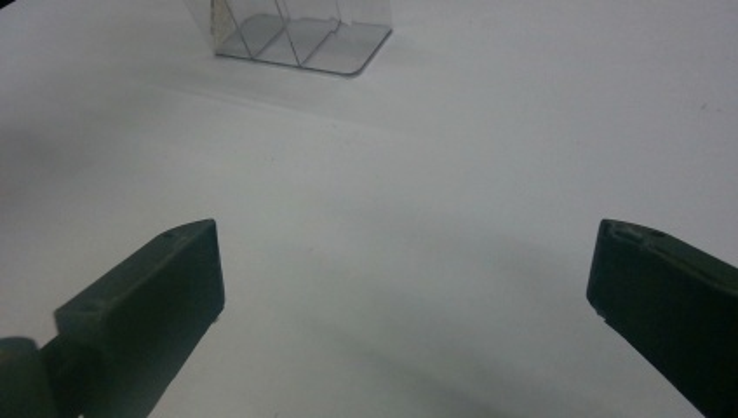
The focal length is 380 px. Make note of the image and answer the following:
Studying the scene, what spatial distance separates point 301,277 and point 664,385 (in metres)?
0.13

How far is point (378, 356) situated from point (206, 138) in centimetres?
16.8

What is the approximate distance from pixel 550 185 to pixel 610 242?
0.09m

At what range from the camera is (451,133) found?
195mm

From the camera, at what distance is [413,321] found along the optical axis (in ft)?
0.46

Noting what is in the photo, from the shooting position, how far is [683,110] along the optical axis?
17.7cm

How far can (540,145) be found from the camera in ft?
0.59

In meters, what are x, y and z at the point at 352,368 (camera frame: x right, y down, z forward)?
(-0.006, 0.057, 0.135)

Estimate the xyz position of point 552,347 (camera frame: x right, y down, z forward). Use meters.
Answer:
(0.063, 0.047, 0.128)

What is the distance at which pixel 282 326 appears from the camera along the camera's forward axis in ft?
0.49

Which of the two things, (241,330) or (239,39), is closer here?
(241,330)

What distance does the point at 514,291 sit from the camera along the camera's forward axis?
0.14 meters

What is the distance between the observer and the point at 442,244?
0.16 metres

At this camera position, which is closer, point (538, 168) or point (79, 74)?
point (538, 168)

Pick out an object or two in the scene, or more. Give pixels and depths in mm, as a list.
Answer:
- organiser [300, 40]: 254 mm

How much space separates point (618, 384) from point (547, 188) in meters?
0.08

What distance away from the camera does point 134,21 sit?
0.35m

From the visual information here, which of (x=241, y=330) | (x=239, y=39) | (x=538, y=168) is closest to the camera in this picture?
(x=241, y=330)
